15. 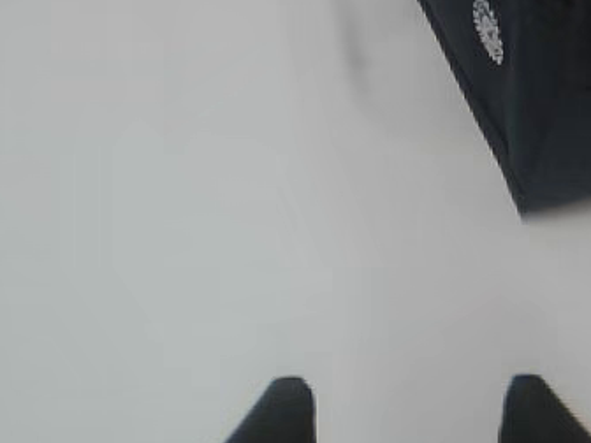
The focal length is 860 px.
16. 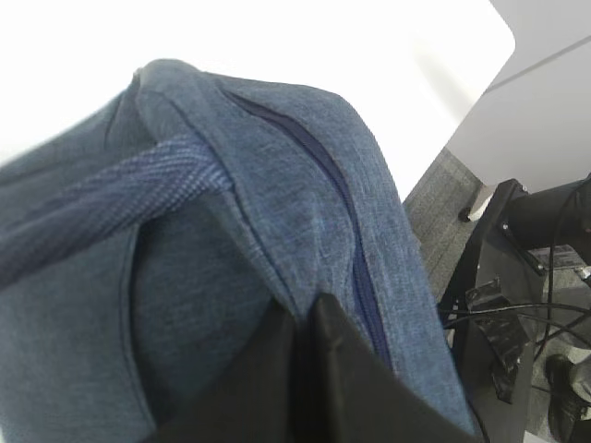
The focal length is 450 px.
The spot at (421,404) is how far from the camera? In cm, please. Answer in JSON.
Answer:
{"estimate_cm": 7.1}
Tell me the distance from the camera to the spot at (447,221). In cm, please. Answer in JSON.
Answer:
{"estimate_cm": 155.4}
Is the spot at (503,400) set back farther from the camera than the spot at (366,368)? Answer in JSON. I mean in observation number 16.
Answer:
{"estimate": true}
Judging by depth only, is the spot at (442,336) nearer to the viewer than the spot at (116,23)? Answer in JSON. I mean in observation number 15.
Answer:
{"estimate": true}
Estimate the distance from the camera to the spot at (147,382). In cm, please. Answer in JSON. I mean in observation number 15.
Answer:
{"estimate_cm": 40.3}
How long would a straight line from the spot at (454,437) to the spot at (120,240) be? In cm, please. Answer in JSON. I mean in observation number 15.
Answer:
{"estimate_cm": 20.0}
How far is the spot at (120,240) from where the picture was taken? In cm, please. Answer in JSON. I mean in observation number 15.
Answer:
{"estimate_cm": 45.5}
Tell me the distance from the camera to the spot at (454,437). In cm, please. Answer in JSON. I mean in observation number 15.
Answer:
{"estimate_cm": 35.8}
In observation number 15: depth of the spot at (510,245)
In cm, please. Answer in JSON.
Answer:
{"estimate_cm": 40.8}
